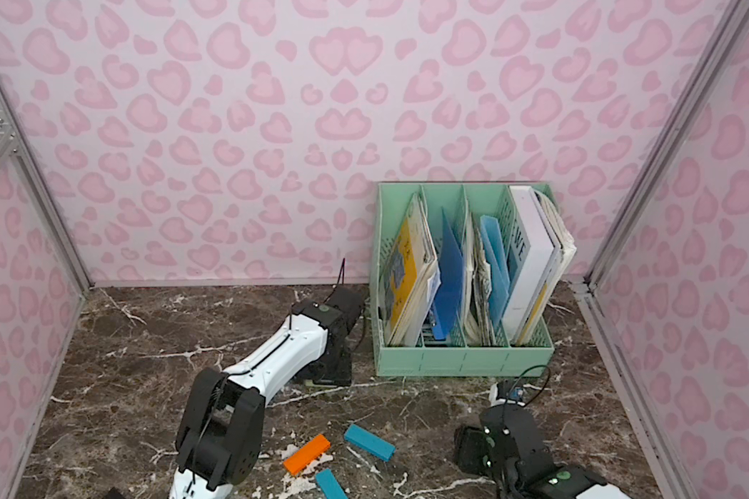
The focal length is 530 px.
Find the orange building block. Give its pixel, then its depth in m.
(307, 453), 0.960 m
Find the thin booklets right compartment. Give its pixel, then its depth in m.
(560, 227), 0.951 m
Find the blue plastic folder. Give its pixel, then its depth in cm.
(443, 322), 114.2 cm
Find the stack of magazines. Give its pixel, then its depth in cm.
(476, 272), 92.7 cm
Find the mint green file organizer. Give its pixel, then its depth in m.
(471, 265), 0.934 m
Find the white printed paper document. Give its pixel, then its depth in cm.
(415, 282), 95.2 cm
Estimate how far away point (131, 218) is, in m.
1.140
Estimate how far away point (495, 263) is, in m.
0.923
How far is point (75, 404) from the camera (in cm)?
103.5
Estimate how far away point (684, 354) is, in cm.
100.1
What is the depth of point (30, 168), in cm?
100.7
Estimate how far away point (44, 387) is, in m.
1.110
